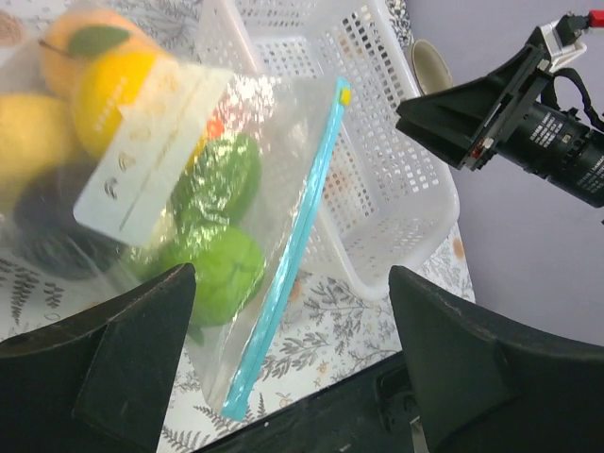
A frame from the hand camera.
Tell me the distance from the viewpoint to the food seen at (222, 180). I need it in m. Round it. 0.23 metres
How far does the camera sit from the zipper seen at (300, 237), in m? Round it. 0.26 metres
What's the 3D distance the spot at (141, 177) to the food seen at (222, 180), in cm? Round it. 5 centimetres
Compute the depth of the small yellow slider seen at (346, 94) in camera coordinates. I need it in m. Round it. 0.31 metres
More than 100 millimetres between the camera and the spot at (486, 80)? yes
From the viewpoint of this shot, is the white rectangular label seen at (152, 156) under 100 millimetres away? no
